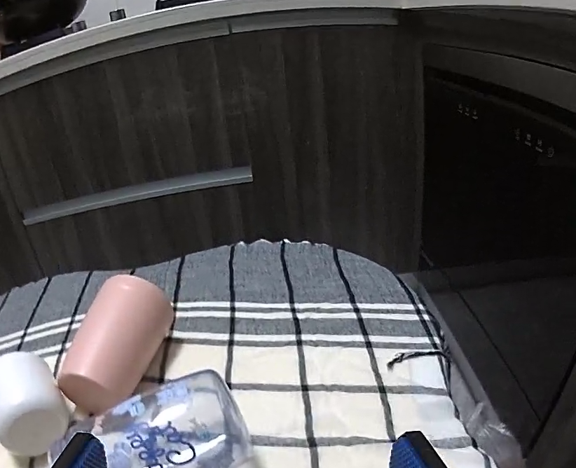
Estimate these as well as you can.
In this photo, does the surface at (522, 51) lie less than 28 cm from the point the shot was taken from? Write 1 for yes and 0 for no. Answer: 0
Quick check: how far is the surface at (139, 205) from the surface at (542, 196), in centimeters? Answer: Around 84.2 cm, point to point.
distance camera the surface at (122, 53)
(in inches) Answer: That's 32.7 in.
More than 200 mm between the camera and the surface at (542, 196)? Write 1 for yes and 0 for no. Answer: 1
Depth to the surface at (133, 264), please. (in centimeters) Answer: Close to 105.6 cm.
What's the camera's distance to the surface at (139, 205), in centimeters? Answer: Depth: 99.0 cm.
